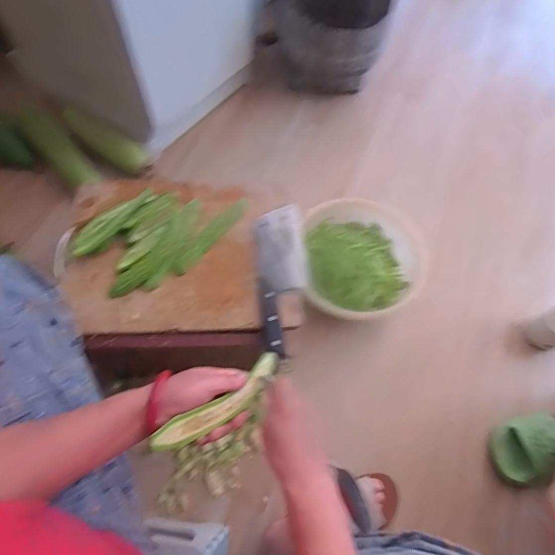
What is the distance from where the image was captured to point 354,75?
3.446ft

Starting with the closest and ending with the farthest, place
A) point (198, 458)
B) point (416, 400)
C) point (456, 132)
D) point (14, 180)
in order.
1. point (198, 458)
2. point (416, 400)
3. point (14, 180)
4. point (456, 132)

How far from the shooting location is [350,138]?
3.560ft

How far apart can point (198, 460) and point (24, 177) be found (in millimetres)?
859

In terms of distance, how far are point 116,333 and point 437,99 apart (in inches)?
45.15

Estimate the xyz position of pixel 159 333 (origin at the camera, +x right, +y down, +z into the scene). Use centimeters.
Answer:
(-18.4, 8.8, 59.5)

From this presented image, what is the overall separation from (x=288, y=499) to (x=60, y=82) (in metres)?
1.361

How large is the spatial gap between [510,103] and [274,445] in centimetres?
134.1

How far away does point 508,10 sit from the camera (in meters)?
1.391

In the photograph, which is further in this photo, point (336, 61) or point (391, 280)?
point (336, 61)

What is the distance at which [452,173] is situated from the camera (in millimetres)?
1120

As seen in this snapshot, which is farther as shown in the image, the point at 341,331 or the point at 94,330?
the point at 341,331

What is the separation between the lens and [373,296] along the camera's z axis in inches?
31.98

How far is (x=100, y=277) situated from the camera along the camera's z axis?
2.061 ft

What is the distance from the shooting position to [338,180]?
1.014 meters

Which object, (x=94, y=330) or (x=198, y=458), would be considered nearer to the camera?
(x=94, y=330)

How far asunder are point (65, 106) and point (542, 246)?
1.508m

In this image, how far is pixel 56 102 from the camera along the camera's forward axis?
1.252m

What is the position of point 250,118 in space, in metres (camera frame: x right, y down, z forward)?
(-0.076, -0.453, 1.080)

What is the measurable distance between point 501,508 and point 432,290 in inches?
17.48

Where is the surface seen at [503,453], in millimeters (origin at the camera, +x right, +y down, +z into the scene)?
(431, 336, 727)

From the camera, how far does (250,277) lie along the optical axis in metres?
0.636

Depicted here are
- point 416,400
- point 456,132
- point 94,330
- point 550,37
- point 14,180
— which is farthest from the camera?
point 550,37
